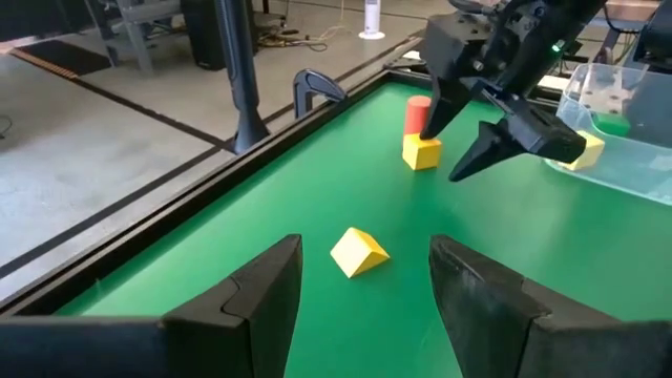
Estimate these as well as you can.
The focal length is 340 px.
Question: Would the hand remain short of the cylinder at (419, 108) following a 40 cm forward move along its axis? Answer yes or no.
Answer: No.

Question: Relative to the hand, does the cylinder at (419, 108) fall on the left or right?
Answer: Right.

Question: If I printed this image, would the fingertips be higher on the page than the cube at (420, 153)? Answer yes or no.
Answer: No.

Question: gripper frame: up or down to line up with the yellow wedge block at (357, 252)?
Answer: Down.

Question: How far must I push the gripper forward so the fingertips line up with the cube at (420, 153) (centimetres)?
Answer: ~26.2 cm.

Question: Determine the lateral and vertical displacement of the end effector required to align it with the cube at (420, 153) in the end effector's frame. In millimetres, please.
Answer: 77 mm right / 31 mm down.

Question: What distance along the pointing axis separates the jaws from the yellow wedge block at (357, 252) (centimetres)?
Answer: ~13.8 cm.

